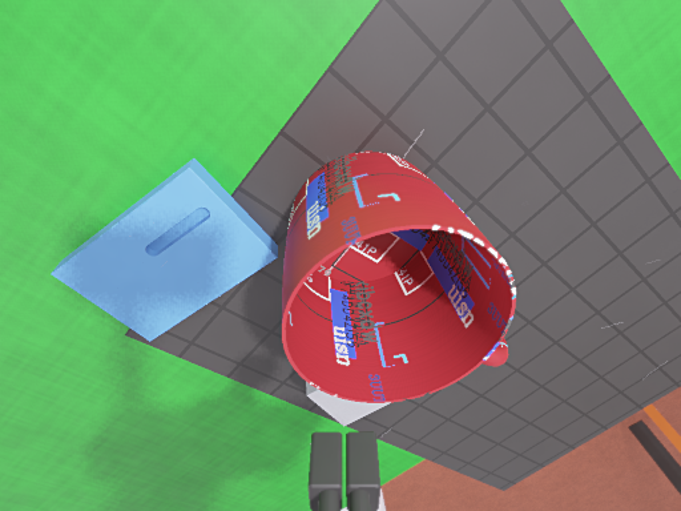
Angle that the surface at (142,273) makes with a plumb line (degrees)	90
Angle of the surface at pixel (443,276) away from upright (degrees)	4
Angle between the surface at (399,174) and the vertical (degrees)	4
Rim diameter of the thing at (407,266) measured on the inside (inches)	3
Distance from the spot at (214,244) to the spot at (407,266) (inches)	4
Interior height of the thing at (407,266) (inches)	3
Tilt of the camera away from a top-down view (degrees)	34
